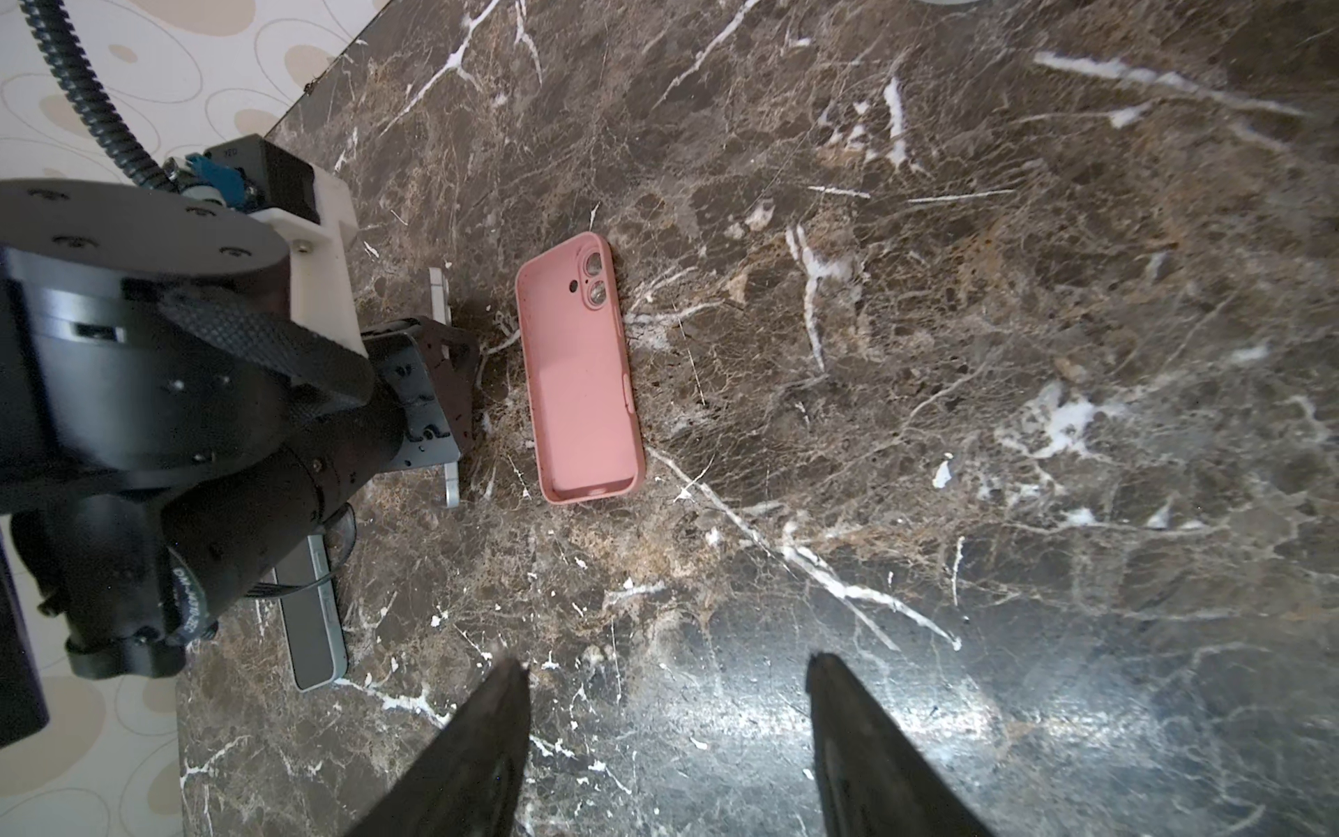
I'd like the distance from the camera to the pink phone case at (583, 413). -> It's 29.2 centimeters away.
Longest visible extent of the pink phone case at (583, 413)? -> Around 15.2 centimeters, longest side.
